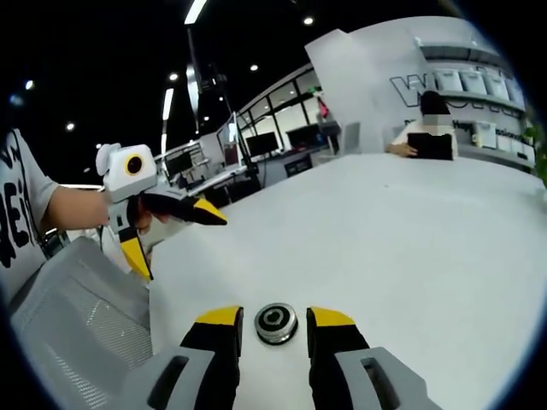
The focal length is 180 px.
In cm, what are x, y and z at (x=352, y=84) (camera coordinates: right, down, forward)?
(96.2, -166.3, 163.9)

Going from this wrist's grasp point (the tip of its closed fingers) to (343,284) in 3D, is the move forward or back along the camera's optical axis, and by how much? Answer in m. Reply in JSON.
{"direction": "forward", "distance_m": 0.065}

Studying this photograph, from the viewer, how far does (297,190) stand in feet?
1.937

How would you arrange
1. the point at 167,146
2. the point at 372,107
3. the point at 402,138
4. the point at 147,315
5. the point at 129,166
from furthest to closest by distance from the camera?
the point at 167,146 > the point at 372,107 > the point at 402,138 > the point at 147,315 > the point at 129,166

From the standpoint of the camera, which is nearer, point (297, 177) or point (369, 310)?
point (369, 310)

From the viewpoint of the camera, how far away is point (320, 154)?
2.152 meters

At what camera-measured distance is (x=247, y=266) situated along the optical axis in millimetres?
282

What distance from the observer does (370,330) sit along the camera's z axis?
12.4 centimetres

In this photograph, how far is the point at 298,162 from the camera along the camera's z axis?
210.5cm

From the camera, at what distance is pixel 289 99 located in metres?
3.068

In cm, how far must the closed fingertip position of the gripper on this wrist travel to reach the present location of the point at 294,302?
7.4

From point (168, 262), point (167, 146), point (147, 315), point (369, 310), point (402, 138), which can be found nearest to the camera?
point (369, 310)

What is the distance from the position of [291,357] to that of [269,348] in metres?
0.025

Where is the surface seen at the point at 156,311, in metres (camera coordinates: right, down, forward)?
(-0.192, 0.152, 0.216)

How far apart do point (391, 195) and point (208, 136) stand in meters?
5.171

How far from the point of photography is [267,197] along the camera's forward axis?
61.6cm

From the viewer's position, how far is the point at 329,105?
1.979m

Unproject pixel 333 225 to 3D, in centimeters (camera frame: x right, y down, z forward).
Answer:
(10.8, 1.6, 32.0)

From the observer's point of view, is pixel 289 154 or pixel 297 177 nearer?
pixel 297 177

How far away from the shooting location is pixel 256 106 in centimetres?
372.1

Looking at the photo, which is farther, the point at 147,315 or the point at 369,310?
the point at 147,315

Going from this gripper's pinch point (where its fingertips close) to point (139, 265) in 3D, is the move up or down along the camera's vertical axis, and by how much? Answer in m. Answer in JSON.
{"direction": "up", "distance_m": 0.019}

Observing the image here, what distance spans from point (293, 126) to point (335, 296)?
374.0 centimetres

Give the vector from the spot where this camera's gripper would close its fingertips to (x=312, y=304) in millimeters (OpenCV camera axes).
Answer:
(36, 34, 52)

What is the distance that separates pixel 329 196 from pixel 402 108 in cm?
213.1

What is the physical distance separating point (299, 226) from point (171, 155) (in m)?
5.101

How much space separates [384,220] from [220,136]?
205.11 inches
